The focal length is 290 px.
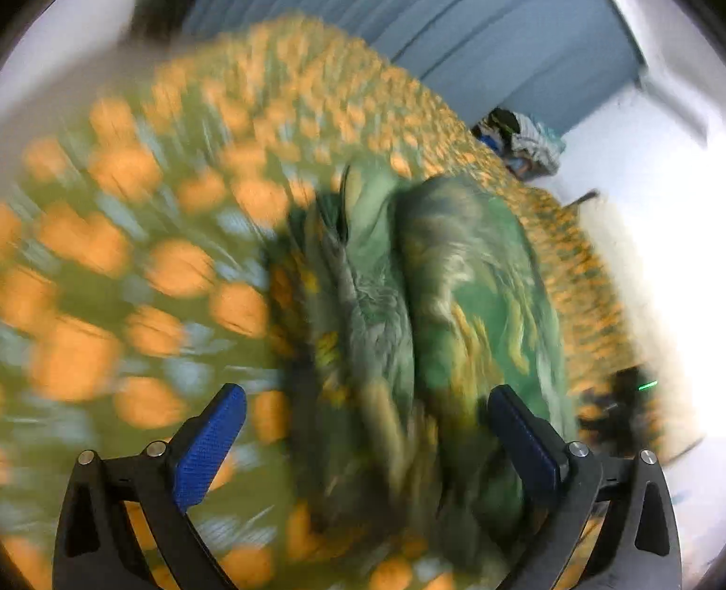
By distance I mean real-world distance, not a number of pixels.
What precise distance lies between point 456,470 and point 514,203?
118.0 cm

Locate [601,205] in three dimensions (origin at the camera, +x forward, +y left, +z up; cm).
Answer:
(134.1, -153.2, 59.1)

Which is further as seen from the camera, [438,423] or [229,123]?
[229,123]

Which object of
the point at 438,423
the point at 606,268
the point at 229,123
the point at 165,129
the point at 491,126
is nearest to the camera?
the point at 438,423

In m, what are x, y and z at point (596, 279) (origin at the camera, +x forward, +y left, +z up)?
(1.067, -1.123, 0.084)

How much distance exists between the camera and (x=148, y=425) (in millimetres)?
107

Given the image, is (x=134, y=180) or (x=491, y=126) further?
(x=491, y=126)

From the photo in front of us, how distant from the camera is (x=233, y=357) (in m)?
0.154

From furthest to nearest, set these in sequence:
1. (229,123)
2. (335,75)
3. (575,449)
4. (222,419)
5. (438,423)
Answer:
1. (335,75)
2. (229,123)
3. (438,423)
4. (222,419)
5. (575,449)

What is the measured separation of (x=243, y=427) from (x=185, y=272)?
0.100 meters

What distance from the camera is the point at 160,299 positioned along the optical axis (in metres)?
0.141

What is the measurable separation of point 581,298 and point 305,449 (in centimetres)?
136.8

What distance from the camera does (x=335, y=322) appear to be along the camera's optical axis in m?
0.150

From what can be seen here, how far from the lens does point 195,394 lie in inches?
5.16

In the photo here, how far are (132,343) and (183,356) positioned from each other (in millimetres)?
31

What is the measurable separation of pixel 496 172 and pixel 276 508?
1.343 metres

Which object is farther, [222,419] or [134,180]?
[134,180]

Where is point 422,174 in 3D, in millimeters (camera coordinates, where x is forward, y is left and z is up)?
(483, -107, 217)

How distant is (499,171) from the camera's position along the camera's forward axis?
1.182 meters

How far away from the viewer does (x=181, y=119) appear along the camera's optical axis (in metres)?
0.188

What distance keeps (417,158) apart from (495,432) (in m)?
0.532

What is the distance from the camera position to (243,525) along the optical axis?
10.7 cm

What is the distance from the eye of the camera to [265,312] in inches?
7.13
